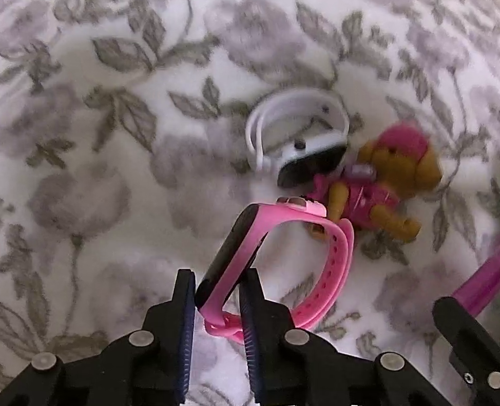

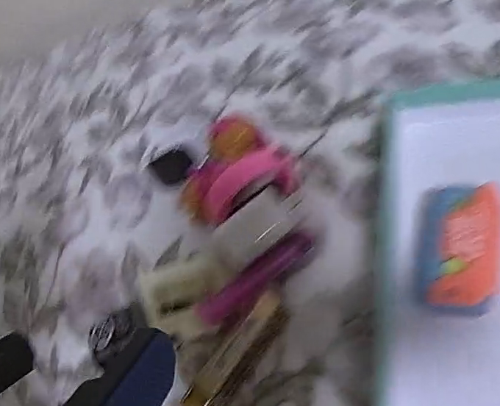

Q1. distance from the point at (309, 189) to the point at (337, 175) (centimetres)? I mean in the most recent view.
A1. 2.0 cm.

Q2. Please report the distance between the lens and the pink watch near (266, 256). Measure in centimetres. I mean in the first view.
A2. 15.8 cm.

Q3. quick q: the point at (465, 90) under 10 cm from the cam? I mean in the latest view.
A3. Nope.

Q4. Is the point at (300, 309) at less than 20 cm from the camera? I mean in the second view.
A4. Nope.

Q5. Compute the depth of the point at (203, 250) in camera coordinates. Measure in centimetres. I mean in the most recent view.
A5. 29.9 cm.

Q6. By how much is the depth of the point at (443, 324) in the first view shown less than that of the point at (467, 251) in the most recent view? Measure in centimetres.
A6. 8.5 cm.

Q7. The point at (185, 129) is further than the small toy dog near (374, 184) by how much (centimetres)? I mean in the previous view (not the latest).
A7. 2.5 cm.

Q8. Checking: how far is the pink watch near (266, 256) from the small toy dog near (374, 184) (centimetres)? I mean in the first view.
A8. 6.4 cm.

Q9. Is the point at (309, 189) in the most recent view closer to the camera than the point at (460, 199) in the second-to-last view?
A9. Nope.

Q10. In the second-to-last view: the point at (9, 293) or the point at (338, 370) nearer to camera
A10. The point at (338, 370).

